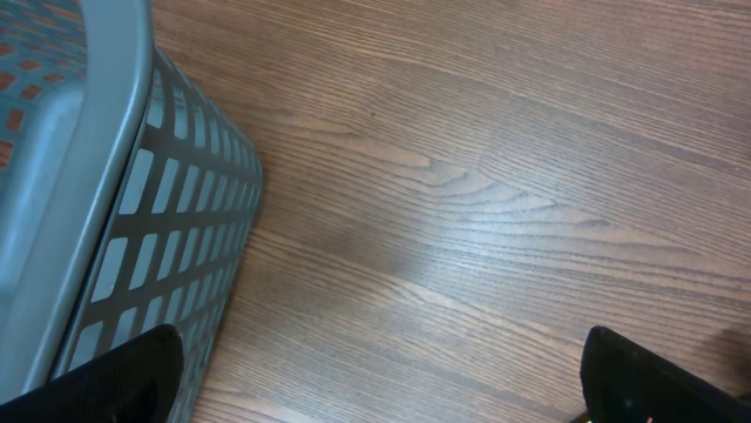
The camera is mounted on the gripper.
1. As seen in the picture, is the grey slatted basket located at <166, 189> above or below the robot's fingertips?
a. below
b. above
b
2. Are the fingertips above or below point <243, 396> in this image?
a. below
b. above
b
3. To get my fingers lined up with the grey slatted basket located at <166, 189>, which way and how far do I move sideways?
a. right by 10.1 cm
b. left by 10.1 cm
b
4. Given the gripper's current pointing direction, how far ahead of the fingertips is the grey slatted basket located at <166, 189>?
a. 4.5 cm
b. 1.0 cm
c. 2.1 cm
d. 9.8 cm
d
